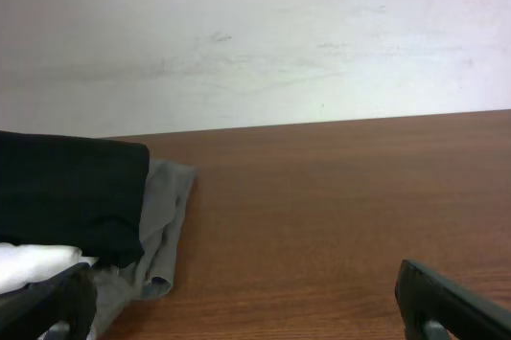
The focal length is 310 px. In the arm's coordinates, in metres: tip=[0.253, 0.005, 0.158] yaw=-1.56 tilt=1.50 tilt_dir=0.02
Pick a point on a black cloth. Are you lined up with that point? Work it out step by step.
Black cloth: at (39, 190)
Where the gripper would land, going straight down: below the image
Error right in the image ~ -0.194 m
Error up in the image ~ 0.168 m
Image right, in the arm's axes = (cos(yaw), sin(yaw)) = (cos(-1.56), sin(-1.56)) = (0.011, -1.000)
Image up, in the arm's axes = (-sin(yaw), cos(yaw)) = (1.000, 0.011)
Move = error right * image right + error up * image up = -0.194 * (0.011, -1.000) + 0.168 * (1.000, 0.011) = (0.166, 0.196) m
Goal = tip + move = (0.253, 0.005) + (0.166, 0.196) = (0.419, 0.201) m
Distance to move = sqrt(0.166**2 + 0.196**2) = 0.257 m
Lined up (within 0.02 m)? 0.257 >= 0.02, so no
